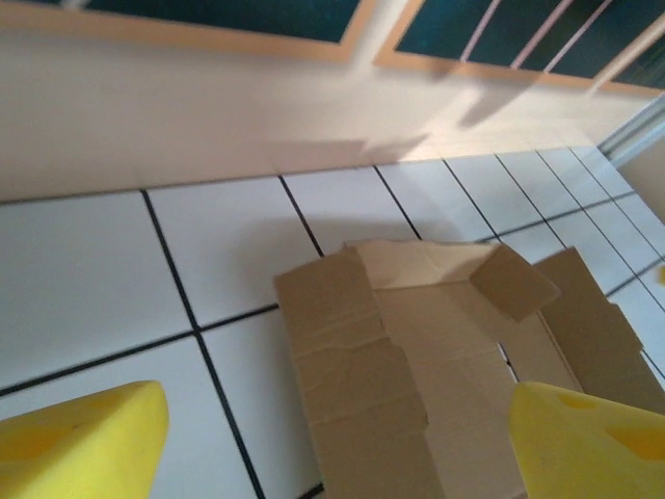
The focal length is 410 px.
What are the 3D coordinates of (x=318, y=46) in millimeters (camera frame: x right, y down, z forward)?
(-7, -113, 225)

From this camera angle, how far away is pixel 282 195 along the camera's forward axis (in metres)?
0.305

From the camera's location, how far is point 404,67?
275 mm

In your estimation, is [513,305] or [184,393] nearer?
[184,393]

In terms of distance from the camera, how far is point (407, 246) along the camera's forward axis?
0.270 meters

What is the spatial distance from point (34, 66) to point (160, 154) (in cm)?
7.8

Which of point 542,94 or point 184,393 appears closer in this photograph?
point 184,393

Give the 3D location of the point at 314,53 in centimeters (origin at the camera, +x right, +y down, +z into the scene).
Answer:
(-0.9, -11.1, 22.9)

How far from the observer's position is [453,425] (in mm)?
265

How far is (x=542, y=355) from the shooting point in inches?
13.27

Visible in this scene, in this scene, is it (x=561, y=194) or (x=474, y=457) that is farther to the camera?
(x=561, y=194)

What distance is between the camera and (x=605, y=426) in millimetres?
69

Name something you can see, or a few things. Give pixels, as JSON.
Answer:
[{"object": "cardboard", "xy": [416, 385]}]

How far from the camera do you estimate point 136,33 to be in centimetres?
17.4

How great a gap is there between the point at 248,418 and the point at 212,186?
153 millimetres

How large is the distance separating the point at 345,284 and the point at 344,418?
66mm

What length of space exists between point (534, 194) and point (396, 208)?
0.224 meters

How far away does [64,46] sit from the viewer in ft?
0.540
